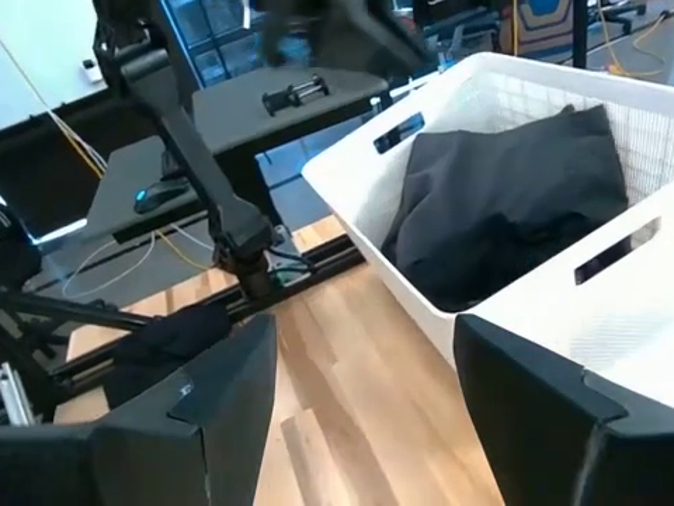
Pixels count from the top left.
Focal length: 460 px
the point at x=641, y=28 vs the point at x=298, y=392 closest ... The point at x=298, y=392
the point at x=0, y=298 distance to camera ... 22.8 in
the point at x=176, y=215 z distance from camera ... 43.9 in
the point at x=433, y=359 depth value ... 22.7 in
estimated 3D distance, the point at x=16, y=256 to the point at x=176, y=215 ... 72.1 in
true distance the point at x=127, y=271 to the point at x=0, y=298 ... 87.4 in
